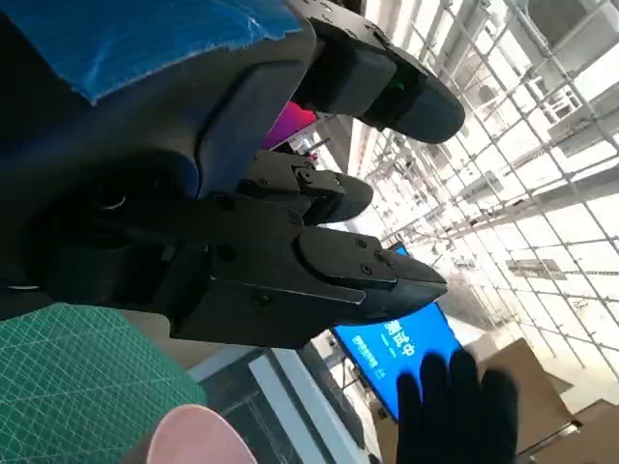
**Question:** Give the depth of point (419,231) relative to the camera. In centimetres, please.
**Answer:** 513 cm

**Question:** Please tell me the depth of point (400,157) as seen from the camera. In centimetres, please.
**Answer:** 502 cm

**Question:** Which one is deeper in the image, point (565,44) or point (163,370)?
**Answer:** point (565,44)

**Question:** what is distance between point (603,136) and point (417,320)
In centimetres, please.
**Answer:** 265 cm

